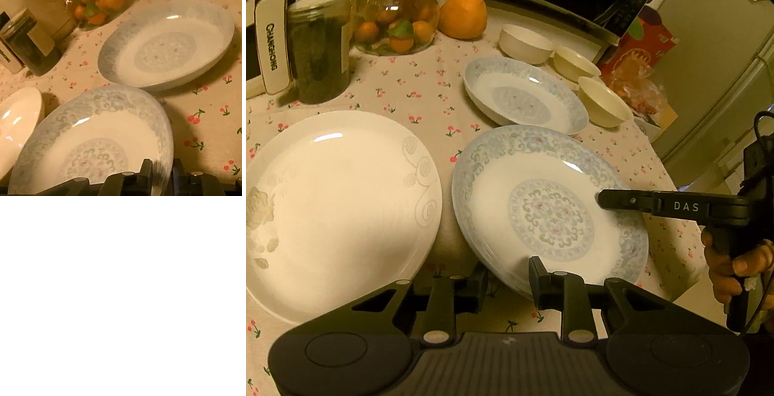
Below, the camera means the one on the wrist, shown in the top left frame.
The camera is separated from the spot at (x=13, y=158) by 0.287m.
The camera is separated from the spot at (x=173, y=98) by 0.222m.
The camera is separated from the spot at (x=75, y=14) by 0.438m.
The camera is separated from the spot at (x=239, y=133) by 0.164m.
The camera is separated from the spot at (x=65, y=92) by 0.322m.
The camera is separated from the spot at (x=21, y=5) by 0.381m.
